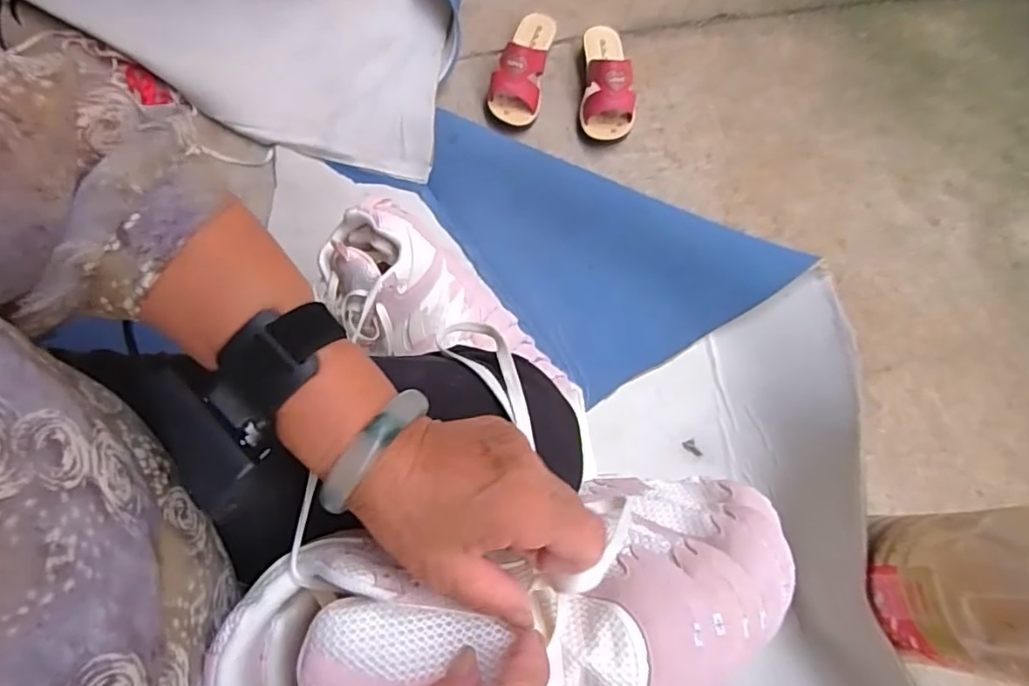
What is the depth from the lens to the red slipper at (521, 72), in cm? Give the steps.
Opposite edges: (532, 12), (506, 128)
Actual size parallel to the image plane: about 19.1 cm
Size in the image = sqrt((532 - 506)^2 + (128 - 12)^2) = 119 px
Focal length: about 590 px
Distance from the camera = focal length * actual size / size in the image = 590 * 19.1 / 119 = 94.7 cm
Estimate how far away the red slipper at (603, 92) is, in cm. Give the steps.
Opposite edges: (610, 26), (604, 144)
Actual size parallel to the image plane: about 18.8 cm
Size in the image = sqrt((610 - 604)^2 + (144 - 26)^2) = 118 px
Distance from the camera = focal length * actual size / size in the image = 590 * 18.8 / 118 = 94.0 cm
